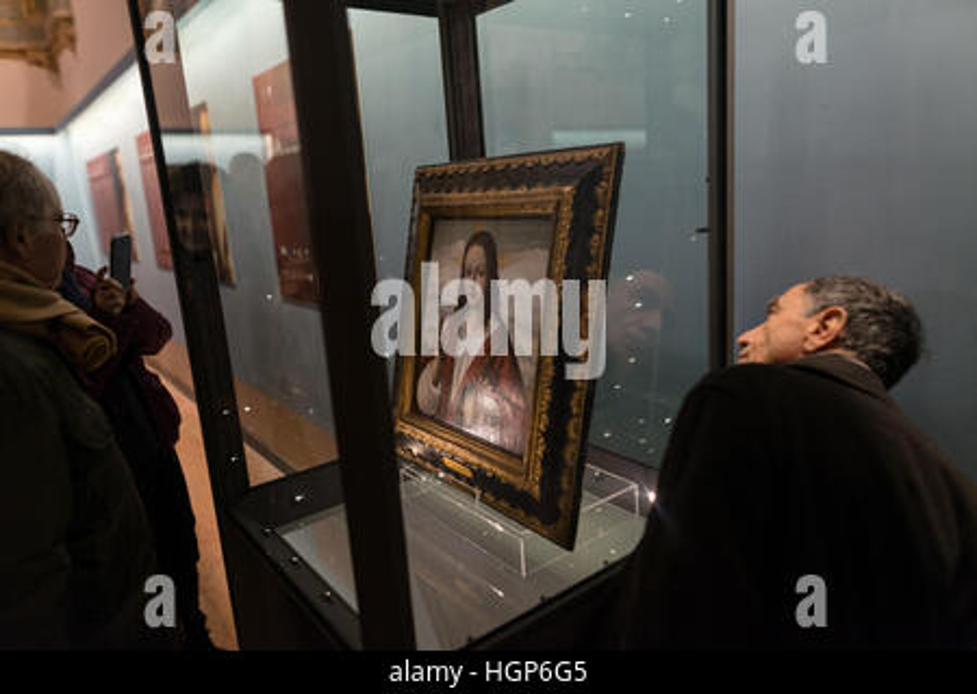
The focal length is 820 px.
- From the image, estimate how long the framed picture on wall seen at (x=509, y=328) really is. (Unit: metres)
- 0.726 m
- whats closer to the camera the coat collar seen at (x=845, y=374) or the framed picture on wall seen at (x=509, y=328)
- The coat collar
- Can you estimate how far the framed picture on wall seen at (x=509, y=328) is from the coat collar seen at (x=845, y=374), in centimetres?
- 66.5 cm
